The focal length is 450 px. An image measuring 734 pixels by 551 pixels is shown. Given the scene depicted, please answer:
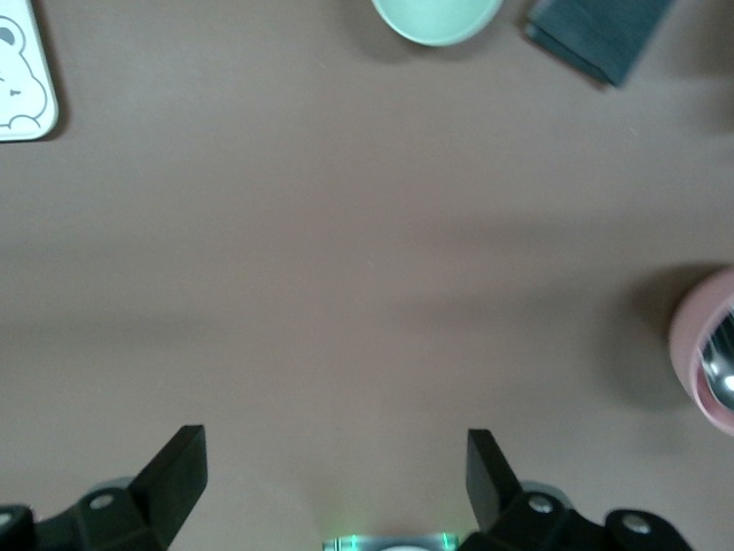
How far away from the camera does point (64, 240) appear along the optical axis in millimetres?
489

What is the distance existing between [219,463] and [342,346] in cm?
23.8

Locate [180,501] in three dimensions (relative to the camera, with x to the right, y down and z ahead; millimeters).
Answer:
(-56, 66, 130)

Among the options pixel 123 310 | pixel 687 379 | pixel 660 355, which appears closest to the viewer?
pixel 687 379

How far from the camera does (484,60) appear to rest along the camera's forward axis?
0.443 m

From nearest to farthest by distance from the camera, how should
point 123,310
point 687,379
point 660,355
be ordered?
point 687,379 → point 123,310 → point 660,355

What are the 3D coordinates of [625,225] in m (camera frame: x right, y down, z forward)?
(0.289, -0.059, 0.498)

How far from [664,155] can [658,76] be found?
0.267 feet

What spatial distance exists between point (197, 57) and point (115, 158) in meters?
0.138

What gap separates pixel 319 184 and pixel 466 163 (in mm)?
159

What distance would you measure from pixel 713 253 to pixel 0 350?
0.850m

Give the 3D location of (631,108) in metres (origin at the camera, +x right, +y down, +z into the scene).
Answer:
(0.274, -0.177, 0.460)

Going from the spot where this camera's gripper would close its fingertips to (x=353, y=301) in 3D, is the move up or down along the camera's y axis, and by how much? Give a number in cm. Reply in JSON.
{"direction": "up", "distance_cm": 3.2}

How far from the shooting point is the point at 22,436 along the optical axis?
1.850ft

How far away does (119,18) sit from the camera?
42.5cm

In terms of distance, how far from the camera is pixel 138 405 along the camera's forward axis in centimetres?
55.5

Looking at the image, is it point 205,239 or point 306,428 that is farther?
point 306,428

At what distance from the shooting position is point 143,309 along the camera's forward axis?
1.693 ft

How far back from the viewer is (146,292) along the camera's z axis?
51.0cm

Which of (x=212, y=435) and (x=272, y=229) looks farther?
(x=212, y=435)

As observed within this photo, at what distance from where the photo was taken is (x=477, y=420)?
0.572 m

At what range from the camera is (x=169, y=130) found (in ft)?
1.497

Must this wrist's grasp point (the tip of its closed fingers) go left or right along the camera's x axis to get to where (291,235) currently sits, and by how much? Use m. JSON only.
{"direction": "left", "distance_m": 0.076}

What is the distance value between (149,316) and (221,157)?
0.207m

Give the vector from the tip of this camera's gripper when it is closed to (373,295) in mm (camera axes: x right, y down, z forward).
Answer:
(15, -39, 353)

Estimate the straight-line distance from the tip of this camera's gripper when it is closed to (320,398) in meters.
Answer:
0.408

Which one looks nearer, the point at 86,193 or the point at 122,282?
the point at 86,193
